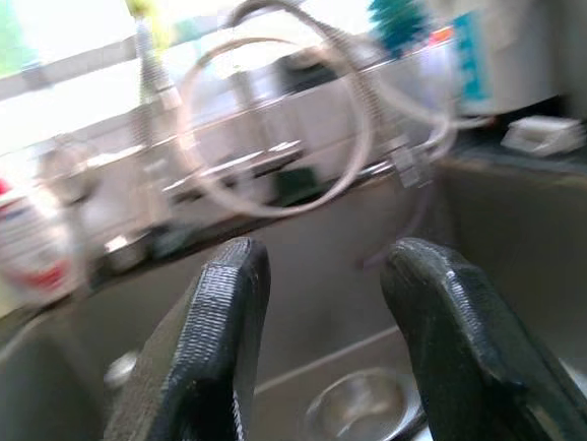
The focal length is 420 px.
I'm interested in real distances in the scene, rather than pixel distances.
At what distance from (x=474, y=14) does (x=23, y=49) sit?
1.790ft

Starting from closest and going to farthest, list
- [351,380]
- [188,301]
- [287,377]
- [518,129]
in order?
[188,301] → [518,129] → [351,380] → [287,377]

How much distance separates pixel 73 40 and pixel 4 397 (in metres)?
0.419

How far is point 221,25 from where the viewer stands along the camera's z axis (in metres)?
0.523

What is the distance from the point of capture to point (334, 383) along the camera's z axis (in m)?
0.480

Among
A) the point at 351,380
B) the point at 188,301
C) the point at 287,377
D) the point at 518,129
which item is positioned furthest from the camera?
the point at 287,377

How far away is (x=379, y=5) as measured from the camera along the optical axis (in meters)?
0.399

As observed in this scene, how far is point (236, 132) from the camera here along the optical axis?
529 mm

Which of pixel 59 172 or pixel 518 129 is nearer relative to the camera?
pixel 518 129

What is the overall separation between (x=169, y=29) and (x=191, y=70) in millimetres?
78

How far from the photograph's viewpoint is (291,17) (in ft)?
1.399

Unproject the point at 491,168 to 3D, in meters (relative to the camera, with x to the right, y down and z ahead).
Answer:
(0.210, -0.055, 0.422)

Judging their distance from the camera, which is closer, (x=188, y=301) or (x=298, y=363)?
(x=188, y=301)

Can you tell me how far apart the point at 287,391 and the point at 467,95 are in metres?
0.458

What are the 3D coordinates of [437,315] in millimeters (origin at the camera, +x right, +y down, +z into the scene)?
(26, 17, 71)

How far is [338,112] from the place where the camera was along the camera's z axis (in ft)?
1.839

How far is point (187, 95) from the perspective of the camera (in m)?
0.494

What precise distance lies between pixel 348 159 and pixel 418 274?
505 millimetres

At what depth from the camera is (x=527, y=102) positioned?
1.492 ft

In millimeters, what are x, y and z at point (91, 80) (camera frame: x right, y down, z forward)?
(-266, -184, 537)

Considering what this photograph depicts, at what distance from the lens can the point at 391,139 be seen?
15.87 inches

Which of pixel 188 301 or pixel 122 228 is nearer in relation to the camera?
pixel 188 301

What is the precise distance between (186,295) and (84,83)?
0.566 meters
